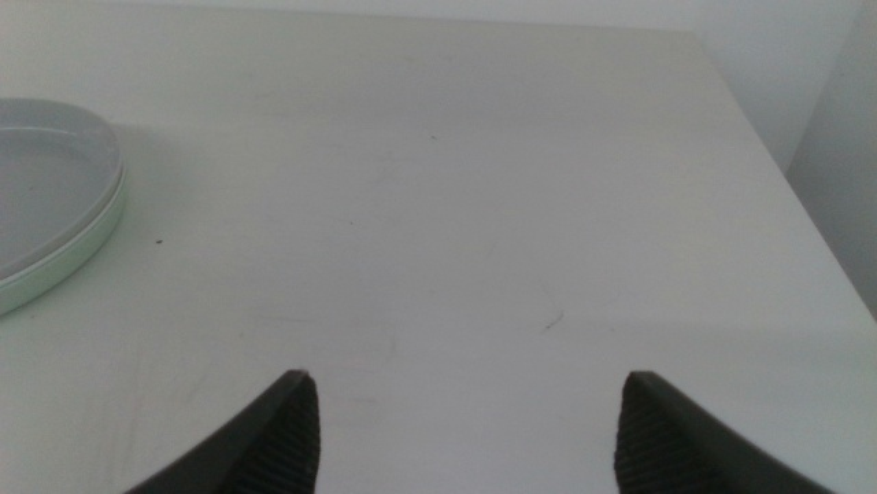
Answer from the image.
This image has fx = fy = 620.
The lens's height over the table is 22.2 cm.
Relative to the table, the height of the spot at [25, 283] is 1.5 cm.
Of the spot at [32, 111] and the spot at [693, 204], the spot at [693, 204] is lower.
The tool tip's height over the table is 12.1 cm.
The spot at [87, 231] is 1.8 cm above the table.
